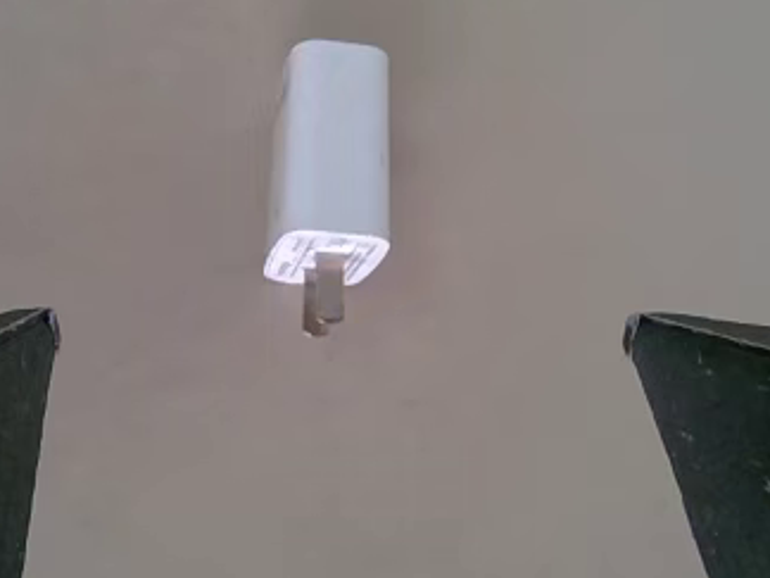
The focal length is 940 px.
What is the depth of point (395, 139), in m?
0.25
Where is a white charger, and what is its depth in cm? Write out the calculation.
Location: (333, 162)
Endpoints: (321, 334), (341, 40)
Apparent size = sqrt((341 - 321)^2 + (334 - 40)^2) = 295 px
Real size: about 6.9 cm
Depth = focal length * real size / apparent size = 940 * 6.9 / 295 = 22.0 cm
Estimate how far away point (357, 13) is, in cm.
25.8
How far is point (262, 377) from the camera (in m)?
0.22
